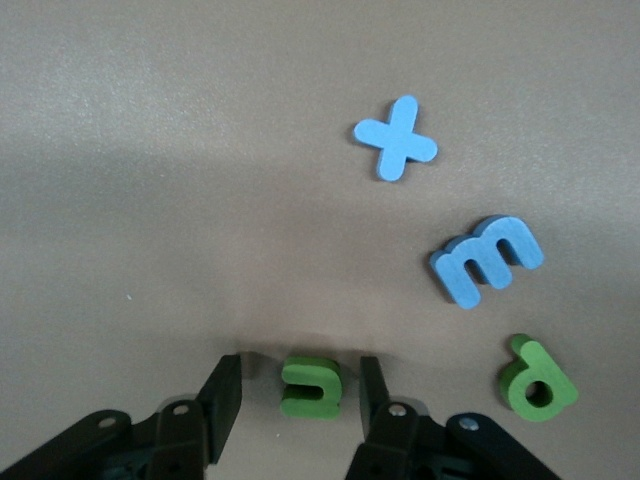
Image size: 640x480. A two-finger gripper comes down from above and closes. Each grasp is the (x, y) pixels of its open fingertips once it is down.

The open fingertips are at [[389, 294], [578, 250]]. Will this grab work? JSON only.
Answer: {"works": true}

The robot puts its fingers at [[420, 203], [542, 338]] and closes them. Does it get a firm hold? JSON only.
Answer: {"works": false, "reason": "blocked"}

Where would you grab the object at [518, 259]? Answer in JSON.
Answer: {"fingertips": [[448, 207], [511, 305]]}

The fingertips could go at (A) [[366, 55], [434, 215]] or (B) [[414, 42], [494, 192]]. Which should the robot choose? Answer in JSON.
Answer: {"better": "A", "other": "misses"}

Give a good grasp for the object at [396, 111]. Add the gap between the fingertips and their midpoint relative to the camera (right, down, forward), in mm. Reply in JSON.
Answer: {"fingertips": [[339, 173], [449, 109]], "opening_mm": 46, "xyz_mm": [26, -38, 141]}

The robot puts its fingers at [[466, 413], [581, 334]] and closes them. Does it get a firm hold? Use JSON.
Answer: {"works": true}

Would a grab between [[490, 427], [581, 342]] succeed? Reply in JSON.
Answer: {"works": true}

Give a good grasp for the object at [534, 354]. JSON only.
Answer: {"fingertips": [[479, 412], [571, 341]]}

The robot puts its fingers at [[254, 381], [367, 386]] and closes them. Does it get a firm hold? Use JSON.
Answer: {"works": true}

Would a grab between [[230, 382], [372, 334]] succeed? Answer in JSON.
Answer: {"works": false, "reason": "slips"}

